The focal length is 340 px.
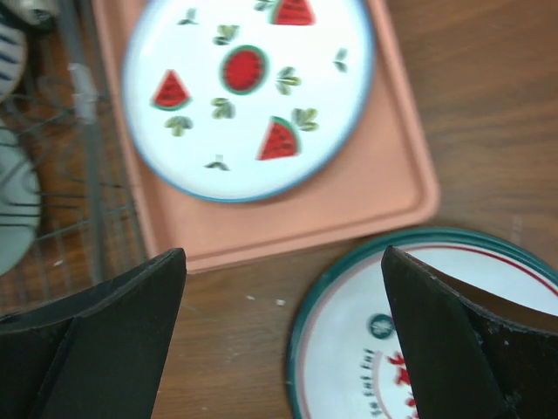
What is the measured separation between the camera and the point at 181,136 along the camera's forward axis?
11.27 inches

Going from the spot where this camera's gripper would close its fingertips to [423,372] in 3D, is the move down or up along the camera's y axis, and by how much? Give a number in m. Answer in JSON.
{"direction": "down", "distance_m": 0.031}

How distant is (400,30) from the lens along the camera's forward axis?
0.882 feet

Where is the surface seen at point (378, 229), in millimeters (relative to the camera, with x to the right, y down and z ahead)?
(63, 10, 234)

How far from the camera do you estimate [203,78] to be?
11.19 inches

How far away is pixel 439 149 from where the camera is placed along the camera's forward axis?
260 mm

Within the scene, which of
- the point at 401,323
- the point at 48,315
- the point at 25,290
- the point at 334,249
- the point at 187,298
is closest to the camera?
the point at 48,315

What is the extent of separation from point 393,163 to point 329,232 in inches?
2.74

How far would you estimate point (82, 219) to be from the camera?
34.5 cm

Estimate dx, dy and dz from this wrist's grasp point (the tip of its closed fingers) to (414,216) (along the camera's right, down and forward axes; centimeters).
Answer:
(8.7, -1.7, 7.8)

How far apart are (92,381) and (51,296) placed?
34.2cm

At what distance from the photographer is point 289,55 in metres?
0.265

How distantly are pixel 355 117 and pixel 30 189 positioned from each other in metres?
0.325

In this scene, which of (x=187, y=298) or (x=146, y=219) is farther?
(x=187, y=298)

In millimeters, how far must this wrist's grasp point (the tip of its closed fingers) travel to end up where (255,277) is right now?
152

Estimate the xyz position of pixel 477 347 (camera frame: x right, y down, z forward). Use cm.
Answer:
(4.3, 3.0, 7.6)

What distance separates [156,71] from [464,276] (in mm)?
291

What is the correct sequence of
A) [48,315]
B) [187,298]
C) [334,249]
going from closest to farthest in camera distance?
[48,315] < [334,249] < [187,298]

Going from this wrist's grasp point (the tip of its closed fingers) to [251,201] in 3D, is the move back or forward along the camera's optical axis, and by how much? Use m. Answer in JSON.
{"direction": "forward", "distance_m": 0.104}

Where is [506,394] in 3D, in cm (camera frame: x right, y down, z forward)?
(4.4, 3.6, 6.7)

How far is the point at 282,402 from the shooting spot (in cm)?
28.6

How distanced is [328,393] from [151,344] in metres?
0.187

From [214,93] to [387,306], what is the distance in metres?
0.214

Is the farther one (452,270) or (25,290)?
(25,290)

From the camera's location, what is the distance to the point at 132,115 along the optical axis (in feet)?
0.952

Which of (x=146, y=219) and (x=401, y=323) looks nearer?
(x=401, y=323)

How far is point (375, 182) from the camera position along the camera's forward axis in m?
0.254
